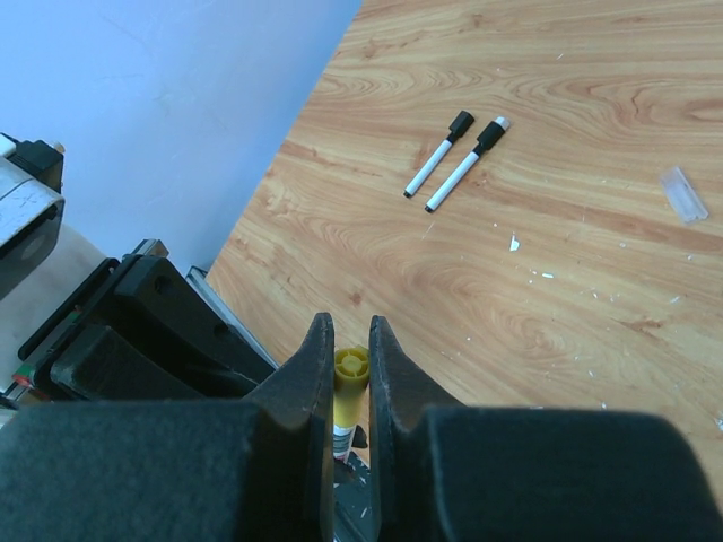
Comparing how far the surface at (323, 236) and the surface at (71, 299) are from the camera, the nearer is the surface at (71, 299).
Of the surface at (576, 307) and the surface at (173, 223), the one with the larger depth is the surface at (173, 223).
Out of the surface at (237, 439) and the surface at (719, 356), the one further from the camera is the surface at (719, 356).
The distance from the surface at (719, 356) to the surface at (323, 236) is 399 millimetres.
